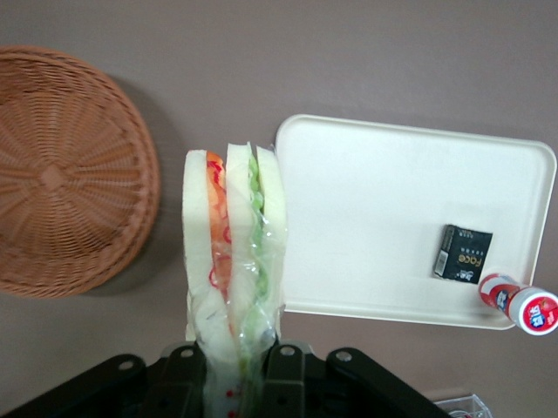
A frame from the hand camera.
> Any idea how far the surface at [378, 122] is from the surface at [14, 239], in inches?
19.8
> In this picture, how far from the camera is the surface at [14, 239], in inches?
17.4
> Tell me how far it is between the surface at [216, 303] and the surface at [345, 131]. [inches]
14.4
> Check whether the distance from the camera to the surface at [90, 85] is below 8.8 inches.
No
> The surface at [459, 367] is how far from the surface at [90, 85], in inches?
24.6
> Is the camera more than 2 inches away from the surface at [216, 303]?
Yes
